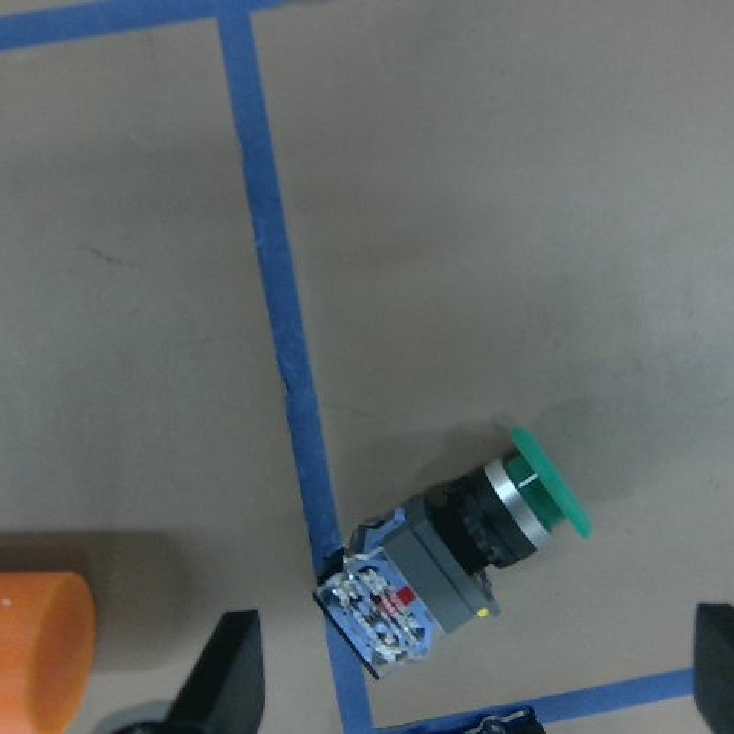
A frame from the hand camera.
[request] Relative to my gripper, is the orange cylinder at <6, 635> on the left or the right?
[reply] Easy: left.
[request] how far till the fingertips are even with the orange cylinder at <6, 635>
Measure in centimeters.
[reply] Looks like 2.4 centimeters.
